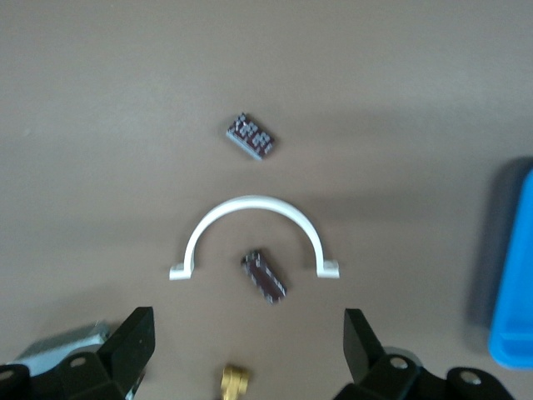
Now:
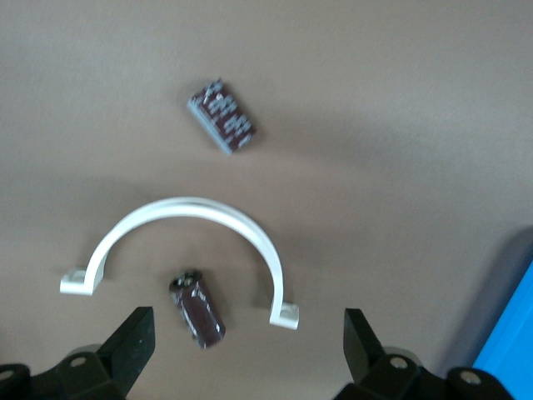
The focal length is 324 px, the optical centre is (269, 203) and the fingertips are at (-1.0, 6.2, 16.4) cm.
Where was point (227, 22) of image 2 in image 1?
[239, 74]
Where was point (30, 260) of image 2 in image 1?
[146, 264]
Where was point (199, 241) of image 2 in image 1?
[254, 226]
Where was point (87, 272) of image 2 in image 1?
[185, 263]
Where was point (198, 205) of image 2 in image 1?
[247, 200]
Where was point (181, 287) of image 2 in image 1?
[248, 261]
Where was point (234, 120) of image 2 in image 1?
[258, 136]
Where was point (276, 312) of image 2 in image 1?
[320, 268]
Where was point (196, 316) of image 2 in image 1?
[263, 281]
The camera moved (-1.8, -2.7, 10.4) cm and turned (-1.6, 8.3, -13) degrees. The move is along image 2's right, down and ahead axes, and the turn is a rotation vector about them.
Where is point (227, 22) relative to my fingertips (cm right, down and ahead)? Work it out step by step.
In image 1: (239, 74)
Lens distortion: small
Without the rotation = (239, 74) rotated by (1.6, -8.3, 13) degrees = (223, 52)
Parallax in y = 52 - 22 = 30 px
Pixels from centre = 52 - 203 = -151 px
Depth = (focal length * move down - pixels from centre * move ahead) / parallax = (324 * (-2.7) - (-151) * 10.4) / 30 = (-874.8 - (-1570.4)) / 30 = 695.6 / 30 = 23.2 cm
Right of the camera = (x - centre x) * depth / focal length = (227 - 269) * 23.2 / 324 = -3.0 cm
Down from the camera = (y - centre y) * depth / focal length = (22 - 203) * 23.2 / 324 = -13.0 cm
Offset = (right, down, depth) - fingertips = (-3.0, -13.0, 23.2) - (-1.0, 6.2, 16.4) = (-2.0, -19.2, 6.8) cm
Is that point where the fingertips would close? no
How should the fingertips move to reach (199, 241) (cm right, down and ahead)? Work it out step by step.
In image 1: (254, 226)
Lens distortion: small
Without the rotation = (254, 226) rotated by (1.6, -8.3, 13) degrees = (203, 208)
Parallax in y = 208 - 241 = -33 px
Pixels from centre = 208 - 203 = 5 px
Depth = (focal length * move down - pixels from centre * move ahead) / parallax = (324 * (-2.7) - 5 * 10.4) / (-33) = (-874.8 - 52) / (-33) = -926.8 / (-33) = 28.1 cm
Right of the camera = (x - centre x) * depth / focal length = (199 - 269) * 28.1 / 324 = -6.1 cm
Down from the camera = (y - centre y) * depth / focal length = (241 - 203) * 28.1 / 324 = 3.3 cm
Offset = (right, down, depth) - fingertips = (-6.1, 3.3, 28.1) - (-1.0, 6.2, 16.4) = (-5.1, -2.9, 11.7) cm
Is that point where the fingertips would close? no
